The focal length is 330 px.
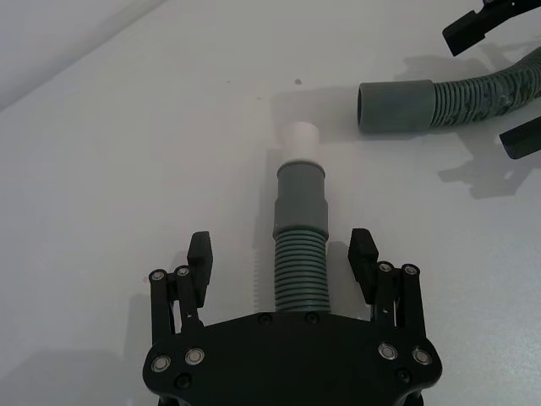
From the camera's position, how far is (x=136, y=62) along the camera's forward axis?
198 mm

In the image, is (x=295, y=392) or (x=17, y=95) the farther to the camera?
(x=17, y=95)

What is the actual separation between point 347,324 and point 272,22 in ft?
0.671

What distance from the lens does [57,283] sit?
0.130 meters

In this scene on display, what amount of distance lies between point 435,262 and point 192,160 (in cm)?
11.9

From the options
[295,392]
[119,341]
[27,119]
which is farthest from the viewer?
[27,119]

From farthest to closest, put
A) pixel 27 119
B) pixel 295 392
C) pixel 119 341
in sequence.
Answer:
pixel 27 119
pixel 119 341
pixel 295 392

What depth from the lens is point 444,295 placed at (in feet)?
0.434

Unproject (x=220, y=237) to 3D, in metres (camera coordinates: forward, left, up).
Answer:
(0.141, 0.021, -0.014)

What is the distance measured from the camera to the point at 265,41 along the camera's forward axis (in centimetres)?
21.2

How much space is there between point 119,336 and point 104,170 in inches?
3.08

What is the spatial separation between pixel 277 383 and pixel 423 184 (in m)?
0.121

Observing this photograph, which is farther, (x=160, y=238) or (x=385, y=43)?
(x=385, y=43)

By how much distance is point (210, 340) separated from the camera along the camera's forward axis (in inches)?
3.47

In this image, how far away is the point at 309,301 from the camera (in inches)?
4.79

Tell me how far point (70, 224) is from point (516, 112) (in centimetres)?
23.9

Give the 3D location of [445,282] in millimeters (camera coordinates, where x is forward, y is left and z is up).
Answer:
(135, -72, -32)

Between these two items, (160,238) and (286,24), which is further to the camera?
(286,24)

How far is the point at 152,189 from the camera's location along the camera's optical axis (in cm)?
15.2

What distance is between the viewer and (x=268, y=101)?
18.4 cm

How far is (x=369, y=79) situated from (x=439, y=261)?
0.114 metres

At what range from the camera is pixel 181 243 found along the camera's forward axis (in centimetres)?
13.9

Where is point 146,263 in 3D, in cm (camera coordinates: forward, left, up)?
(13.4, 5.0, -2.4)
